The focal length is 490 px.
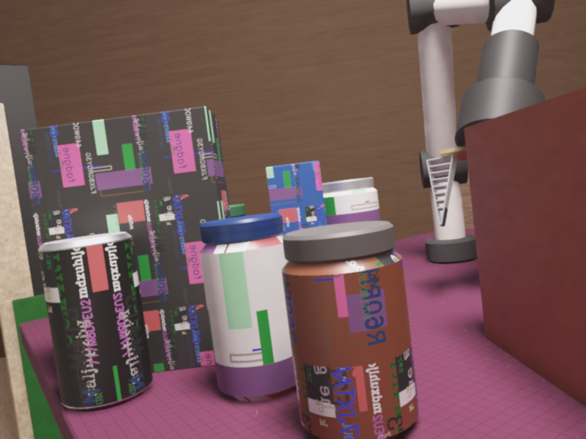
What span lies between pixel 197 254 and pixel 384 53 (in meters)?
2.45

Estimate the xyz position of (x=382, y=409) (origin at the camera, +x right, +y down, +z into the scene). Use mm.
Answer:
(46, 97, 253)

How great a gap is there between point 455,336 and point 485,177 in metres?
0.14

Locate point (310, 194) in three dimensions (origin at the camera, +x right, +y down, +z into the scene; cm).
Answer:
(2.2, -3.0, 59.8)

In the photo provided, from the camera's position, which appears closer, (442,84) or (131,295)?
(131,295)

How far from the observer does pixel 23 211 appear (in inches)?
65.74

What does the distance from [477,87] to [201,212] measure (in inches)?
12.29

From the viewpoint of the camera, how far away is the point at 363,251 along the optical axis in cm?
25.1

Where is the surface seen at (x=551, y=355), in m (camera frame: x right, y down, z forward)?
(0.157, 0.083, 0.300)

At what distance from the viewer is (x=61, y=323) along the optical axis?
1.134 feet

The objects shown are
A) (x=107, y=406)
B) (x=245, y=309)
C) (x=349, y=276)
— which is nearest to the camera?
(x=349, y=276)

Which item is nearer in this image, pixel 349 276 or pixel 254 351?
pixel 349 276

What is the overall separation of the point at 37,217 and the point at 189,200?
12.7cm

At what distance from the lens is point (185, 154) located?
1.327ft

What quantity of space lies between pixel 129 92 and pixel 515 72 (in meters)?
2.59

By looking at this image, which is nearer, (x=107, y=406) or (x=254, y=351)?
(x=254, y=351)

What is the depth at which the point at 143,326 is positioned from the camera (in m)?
0.38

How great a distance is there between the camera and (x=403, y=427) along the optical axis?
10.20 inches

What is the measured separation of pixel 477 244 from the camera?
39.2cm

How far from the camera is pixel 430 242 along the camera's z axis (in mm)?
754

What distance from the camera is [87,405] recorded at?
13.65 inches

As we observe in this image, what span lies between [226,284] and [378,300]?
114 millimetres

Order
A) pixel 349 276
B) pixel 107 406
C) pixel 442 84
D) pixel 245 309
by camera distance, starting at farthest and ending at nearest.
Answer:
pixel 442 84 > pixel 107 406 > pixel 245 309 > pixel 349 276
